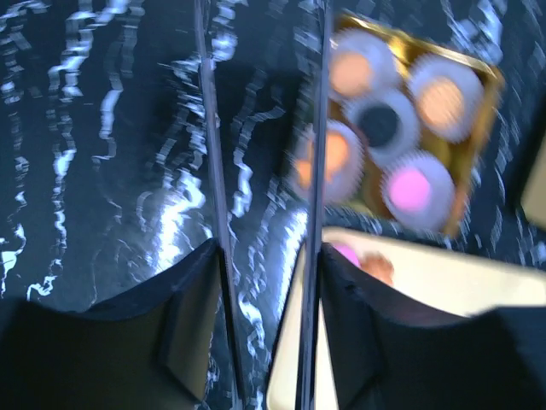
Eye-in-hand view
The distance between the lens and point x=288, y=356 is 35.6 cm.
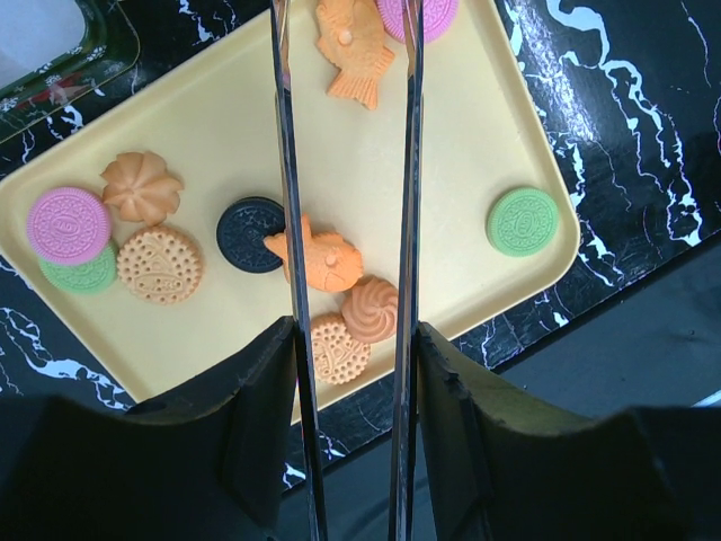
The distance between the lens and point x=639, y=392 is 33.6 cm.
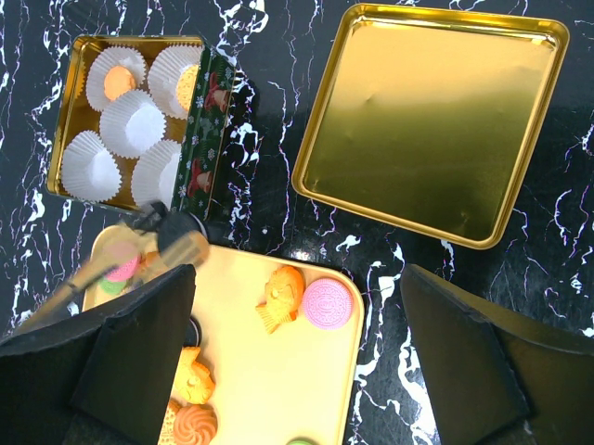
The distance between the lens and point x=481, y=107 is 28.4 cm.
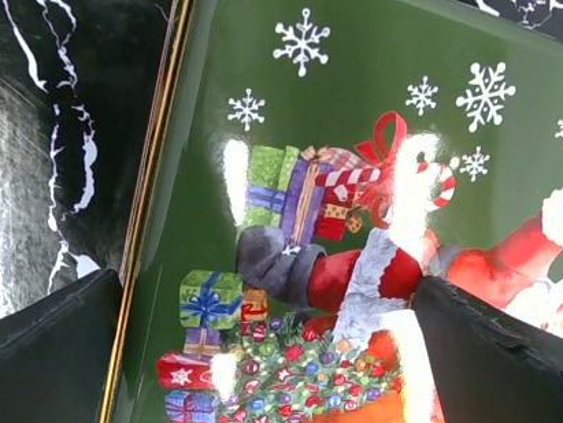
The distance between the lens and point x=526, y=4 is 20.4 cm.
